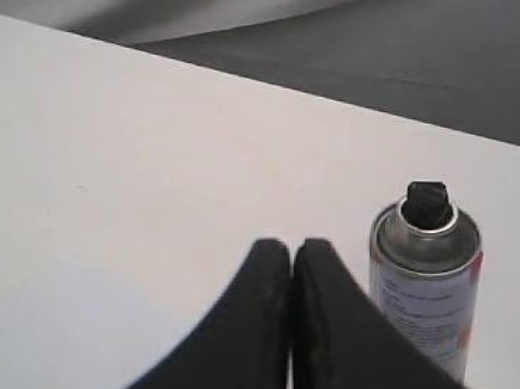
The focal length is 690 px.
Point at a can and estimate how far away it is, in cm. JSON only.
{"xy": [430, 292], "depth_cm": 36.8}
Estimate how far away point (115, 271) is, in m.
0.57
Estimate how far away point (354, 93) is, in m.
1.14
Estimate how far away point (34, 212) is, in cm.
64.1
